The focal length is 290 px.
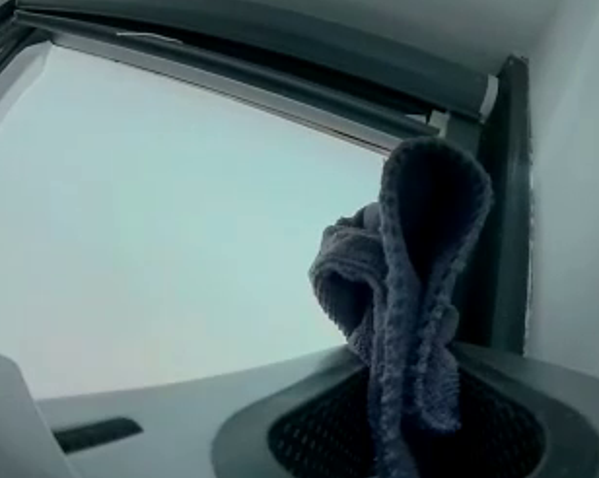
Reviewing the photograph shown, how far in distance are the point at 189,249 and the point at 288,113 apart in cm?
18.8

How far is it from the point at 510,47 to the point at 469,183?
0.29 m

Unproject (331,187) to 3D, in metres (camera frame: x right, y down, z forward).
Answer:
(0.033, -0.056, 0.322)

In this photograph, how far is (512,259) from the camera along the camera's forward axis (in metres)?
0.13

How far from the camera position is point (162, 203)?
1.148 feet

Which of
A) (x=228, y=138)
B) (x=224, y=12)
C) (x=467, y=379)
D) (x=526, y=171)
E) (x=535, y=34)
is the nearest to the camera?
(x=467, y=379)

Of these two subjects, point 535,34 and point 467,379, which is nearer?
point 467,379

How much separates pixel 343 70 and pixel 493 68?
0.18 metres

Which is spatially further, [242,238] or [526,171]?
[242,238]

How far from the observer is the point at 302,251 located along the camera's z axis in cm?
30.7

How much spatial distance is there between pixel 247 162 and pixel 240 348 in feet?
0.65

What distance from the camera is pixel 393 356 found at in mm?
74

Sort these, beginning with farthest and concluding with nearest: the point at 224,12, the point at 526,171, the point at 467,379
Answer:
the point at 224,12 > the point at 526,171 > the point at 467,379

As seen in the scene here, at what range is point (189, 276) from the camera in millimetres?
318

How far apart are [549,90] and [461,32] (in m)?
0.14

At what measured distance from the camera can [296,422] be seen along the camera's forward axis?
0.07 metres

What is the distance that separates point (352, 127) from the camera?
1.010 feet

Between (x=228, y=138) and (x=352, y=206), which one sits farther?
(x=228, y=138)

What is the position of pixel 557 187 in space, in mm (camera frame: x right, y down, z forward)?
(144, -28, 121)

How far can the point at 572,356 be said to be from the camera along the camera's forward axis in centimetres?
7.9

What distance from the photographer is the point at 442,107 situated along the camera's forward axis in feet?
0.70

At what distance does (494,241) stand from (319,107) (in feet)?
0.61

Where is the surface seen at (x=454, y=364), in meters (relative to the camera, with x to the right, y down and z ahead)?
(0.041, 0.038, 0.074)
